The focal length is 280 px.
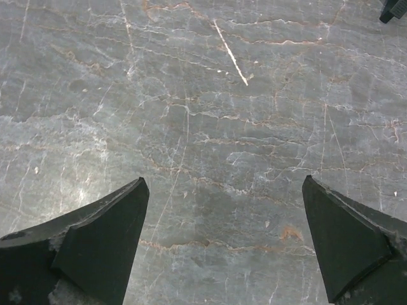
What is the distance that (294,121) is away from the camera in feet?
0.788

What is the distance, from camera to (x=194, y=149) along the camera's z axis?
234 millimetres

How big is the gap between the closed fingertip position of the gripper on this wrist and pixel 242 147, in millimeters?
92

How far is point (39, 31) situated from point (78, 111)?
78mm

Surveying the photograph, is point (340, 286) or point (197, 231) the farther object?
point (197, 231)

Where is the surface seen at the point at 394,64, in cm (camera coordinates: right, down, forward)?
(18.7, -8.6, 25.1)

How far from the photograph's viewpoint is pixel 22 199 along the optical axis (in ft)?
0.739

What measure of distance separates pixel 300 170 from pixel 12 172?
0.768ft

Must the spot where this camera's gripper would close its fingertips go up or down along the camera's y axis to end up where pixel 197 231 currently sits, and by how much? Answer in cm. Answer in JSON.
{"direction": "down", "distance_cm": 4.7}

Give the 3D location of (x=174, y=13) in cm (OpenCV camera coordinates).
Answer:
(-2.6, -12.6, 25.2)

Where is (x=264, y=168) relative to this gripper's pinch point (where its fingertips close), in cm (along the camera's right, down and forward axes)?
(4.0, -0.4, 8.4)

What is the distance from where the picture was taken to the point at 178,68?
0.801ft

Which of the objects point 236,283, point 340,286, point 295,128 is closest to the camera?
point 340,286

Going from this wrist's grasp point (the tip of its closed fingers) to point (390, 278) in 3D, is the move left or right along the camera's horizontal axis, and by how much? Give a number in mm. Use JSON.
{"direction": "right", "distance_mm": 35}

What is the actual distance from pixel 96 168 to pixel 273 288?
0.174 m

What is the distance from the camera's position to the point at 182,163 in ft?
0.761

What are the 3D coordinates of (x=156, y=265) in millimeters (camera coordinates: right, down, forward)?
(-37, 90, 220)

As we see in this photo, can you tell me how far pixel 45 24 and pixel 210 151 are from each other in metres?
0.179

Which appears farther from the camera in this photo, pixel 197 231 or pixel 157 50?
pixel 157 50

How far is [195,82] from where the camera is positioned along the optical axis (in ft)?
0.797

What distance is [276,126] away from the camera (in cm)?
23.9

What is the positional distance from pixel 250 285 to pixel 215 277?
0.096ft

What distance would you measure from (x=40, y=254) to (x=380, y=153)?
265 mm

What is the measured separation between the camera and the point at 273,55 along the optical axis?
248 millimetres

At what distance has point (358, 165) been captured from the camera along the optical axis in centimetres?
23.6

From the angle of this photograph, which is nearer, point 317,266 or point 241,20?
point 317,266

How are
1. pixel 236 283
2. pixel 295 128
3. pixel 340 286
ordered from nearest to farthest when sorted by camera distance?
pixel 340 286 → pixel 236 283 → pixel 295 128
